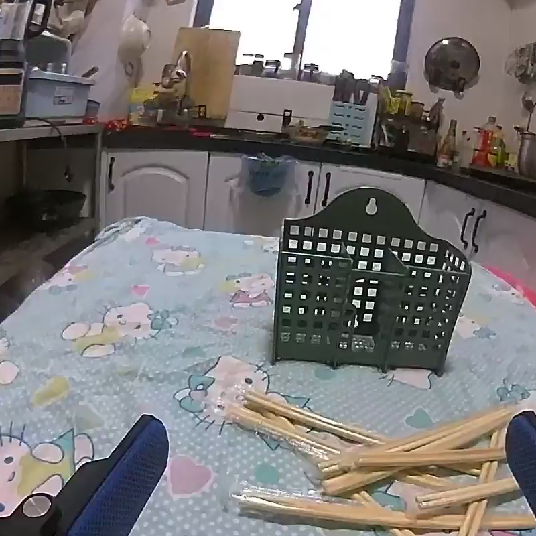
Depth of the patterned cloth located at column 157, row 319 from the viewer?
0.418 metres from the camera.
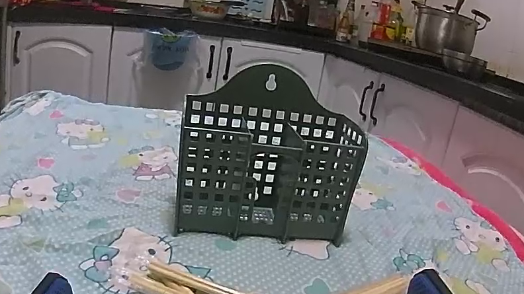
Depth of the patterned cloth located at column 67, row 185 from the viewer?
0.439 metres from the camera.
